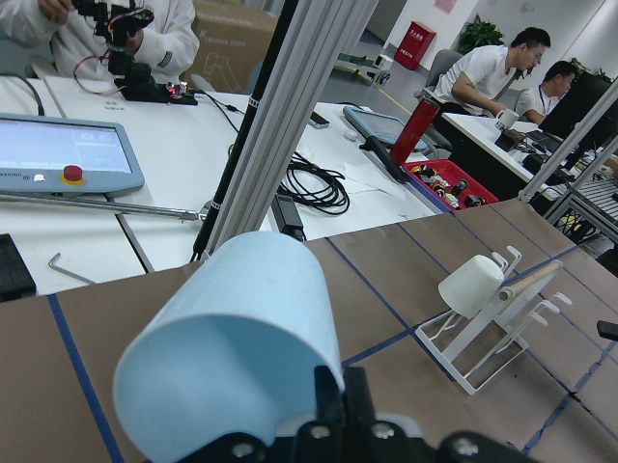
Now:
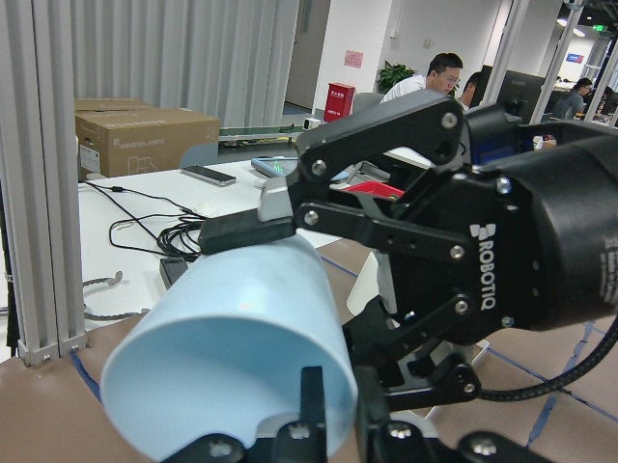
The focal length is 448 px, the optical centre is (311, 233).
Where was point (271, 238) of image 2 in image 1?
moved
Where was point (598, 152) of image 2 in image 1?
moved
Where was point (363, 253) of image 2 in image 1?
[439, 237]
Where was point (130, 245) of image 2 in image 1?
hidden
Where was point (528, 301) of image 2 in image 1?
out of view
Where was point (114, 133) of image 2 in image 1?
[203, 24]
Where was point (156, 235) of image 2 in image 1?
hidden
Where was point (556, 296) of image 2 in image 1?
moved
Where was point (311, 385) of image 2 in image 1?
on the gripper
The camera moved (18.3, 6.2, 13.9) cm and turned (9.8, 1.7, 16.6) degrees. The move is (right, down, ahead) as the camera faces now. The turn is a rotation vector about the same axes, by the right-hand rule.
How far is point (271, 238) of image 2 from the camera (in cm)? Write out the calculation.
Match in image 1: it moved, so can't triangulate
Estimated depth ≈ 17.2 cm
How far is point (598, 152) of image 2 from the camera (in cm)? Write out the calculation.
Match in image 1: it moved, so can't triangulate
Estimated depth ≈ 16.8 cm
